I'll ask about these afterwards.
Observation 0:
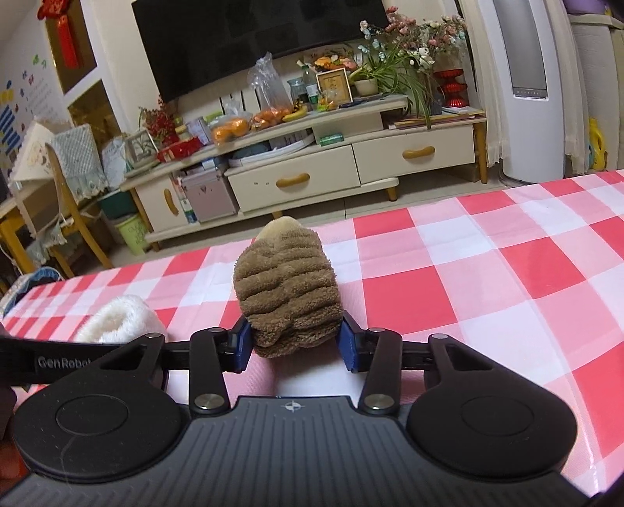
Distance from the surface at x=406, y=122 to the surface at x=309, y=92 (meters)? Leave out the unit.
0.44
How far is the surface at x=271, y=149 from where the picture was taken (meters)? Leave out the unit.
1.24
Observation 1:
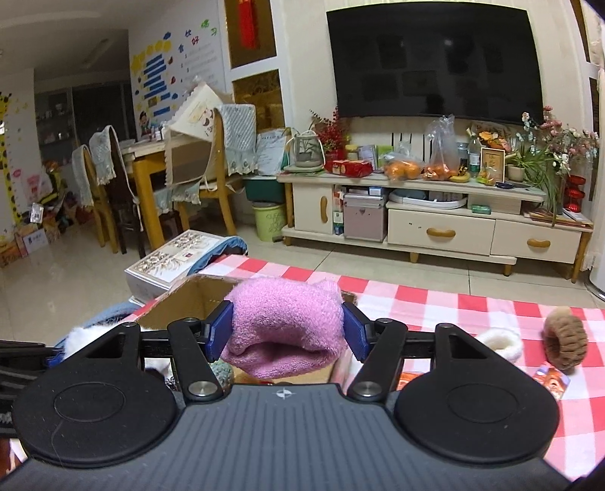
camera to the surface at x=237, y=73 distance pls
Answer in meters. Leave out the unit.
1.76
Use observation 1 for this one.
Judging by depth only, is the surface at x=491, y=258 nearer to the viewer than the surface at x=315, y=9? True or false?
true
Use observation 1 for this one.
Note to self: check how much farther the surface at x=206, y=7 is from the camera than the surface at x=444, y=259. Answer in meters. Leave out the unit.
0.35
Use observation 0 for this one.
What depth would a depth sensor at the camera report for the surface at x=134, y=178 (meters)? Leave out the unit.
1.30
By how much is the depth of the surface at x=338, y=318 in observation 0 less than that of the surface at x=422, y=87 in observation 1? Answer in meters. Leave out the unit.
1.07
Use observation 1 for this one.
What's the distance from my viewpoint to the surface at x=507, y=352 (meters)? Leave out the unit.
0.22
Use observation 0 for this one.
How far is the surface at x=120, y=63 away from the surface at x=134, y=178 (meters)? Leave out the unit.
0.75
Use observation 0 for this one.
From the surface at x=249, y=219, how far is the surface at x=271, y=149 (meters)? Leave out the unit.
0.37
